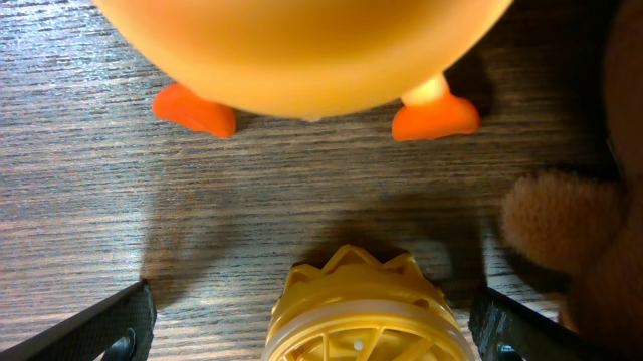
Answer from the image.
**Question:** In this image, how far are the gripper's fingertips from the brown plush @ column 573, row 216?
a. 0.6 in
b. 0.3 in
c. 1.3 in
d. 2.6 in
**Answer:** d

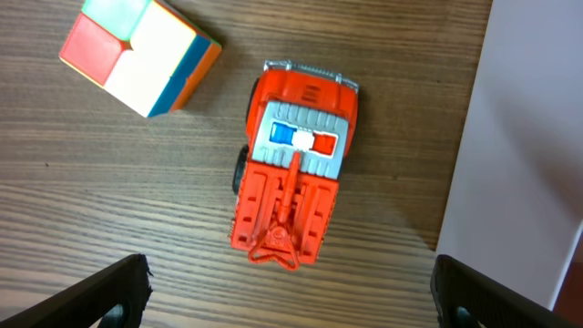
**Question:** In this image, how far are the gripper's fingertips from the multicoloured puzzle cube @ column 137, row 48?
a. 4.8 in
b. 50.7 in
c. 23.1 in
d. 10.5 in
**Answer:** a

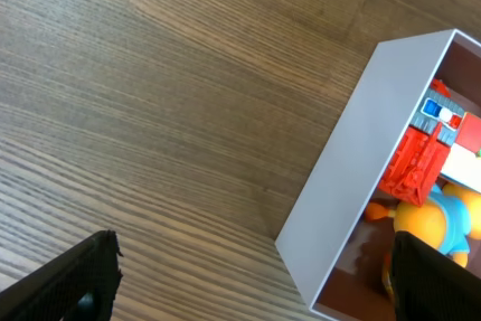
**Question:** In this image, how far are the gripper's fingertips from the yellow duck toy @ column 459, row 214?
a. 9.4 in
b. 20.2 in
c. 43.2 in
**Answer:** a

